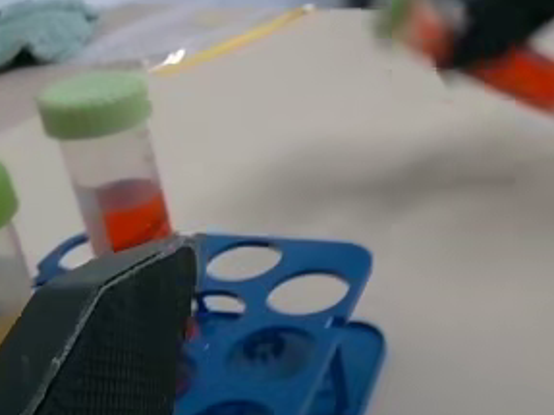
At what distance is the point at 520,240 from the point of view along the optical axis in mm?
343

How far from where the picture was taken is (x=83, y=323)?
0.073m

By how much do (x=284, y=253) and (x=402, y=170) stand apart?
159 millimetres

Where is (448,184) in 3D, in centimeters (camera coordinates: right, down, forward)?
(9.2, -1.2, 40.1)

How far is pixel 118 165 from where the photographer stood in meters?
0.247

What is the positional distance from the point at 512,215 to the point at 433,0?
11.3 centimetres

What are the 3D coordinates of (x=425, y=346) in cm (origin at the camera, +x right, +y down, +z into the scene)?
(5.7, 5.4, 29.0)

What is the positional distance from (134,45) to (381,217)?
1.437 ft

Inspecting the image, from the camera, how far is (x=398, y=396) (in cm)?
27.0

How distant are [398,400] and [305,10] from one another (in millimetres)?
613

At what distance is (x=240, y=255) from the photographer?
36.6 cm

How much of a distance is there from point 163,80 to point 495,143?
1.067 feet

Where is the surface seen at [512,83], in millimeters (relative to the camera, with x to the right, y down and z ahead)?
(124, -66, 390)

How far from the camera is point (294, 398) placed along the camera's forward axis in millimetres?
212

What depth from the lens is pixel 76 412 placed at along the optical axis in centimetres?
7.0

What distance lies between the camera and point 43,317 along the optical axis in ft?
0.250

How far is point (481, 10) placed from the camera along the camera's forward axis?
1.147 feet
